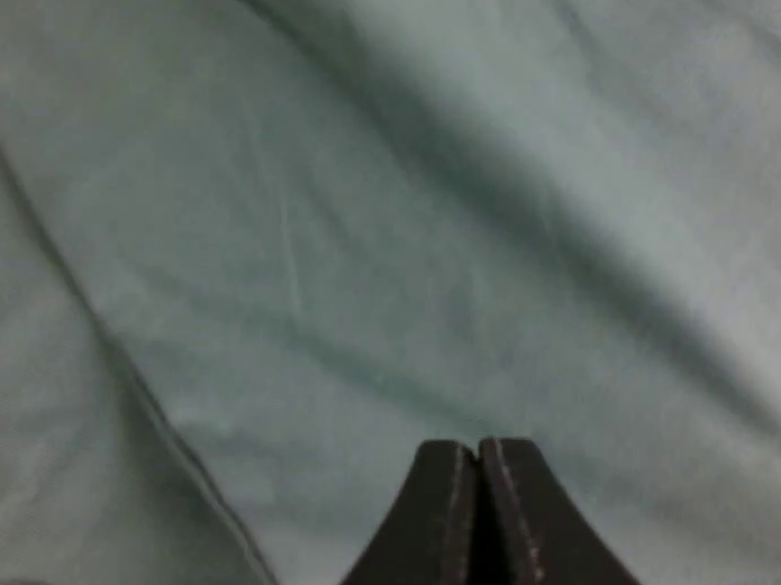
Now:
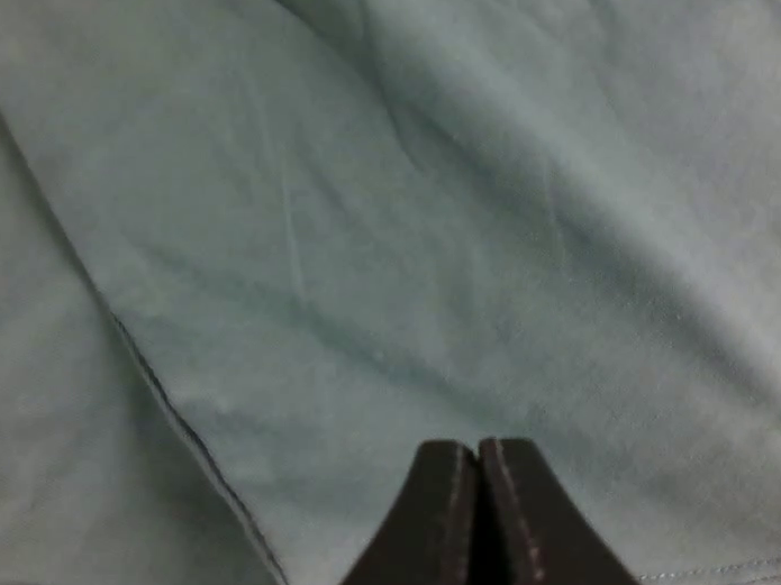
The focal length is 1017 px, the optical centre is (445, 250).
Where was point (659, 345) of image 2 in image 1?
[660, 365]
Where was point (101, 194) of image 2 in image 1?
[97, 218]
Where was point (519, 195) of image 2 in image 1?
[519, 216]
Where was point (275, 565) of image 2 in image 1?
[274, 584]
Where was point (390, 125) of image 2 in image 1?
[388, 146]
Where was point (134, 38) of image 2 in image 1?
[129, 60]
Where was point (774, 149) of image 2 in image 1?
[773, 168]
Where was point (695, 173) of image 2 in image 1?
[694, 192]
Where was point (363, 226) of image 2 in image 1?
[362, 248]
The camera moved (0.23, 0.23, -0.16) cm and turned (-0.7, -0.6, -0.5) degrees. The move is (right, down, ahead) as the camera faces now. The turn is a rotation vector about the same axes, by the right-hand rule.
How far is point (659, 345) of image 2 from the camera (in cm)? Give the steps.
Same point in image 1: (660, 365)
Lens distortion: small
Corrected for the turn = (660, 365) rotated by (0.7, 0.6, 0.5) degrees = (670, 355)
Parallax in x = 670 - 659 = 11 px
Pixels from centre = 670 - 445 = 225 px
Depth = (focal length * move right - pixels from centre * move ahead) / parallax = (1017 * 0.23 - 225 * (-0.16)) / 11 = (233.91 - (-36)) / 11 = 269.91 / 11 = 24.5 cm
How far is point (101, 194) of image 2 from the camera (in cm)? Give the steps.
Same point in image 1: (97, 218)
Lens distortion: small
Corrected for the turn = (97, 218) rotated by (0.7, 0.6, 0.5) degrees = (109, 203)
Parallax in y = 203 - 194 = 9 px, too small to triangulate
Depth: about 24.6 cm
